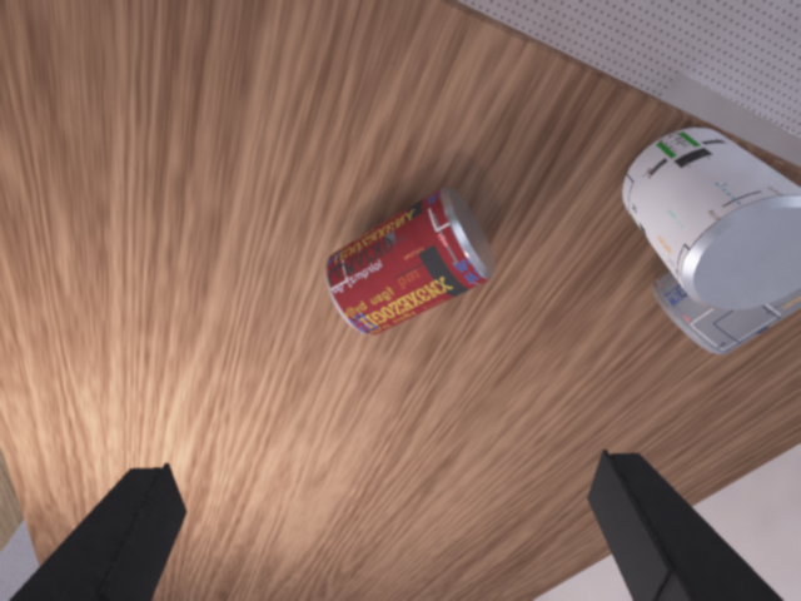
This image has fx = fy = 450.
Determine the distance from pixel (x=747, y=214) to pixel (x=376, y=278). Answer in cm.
21.2 centimetres.
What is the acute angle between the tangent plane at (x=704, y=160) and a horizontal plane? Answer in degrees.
90 degrees.
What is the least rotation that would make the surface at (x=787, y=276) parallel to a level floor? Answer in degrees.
0 degrees.
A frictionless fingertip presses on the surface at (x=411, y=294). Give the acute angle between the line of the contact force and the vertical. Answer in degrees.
3 degrees.
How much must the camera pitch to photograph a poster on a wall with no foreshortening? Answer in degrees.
51 degrees.
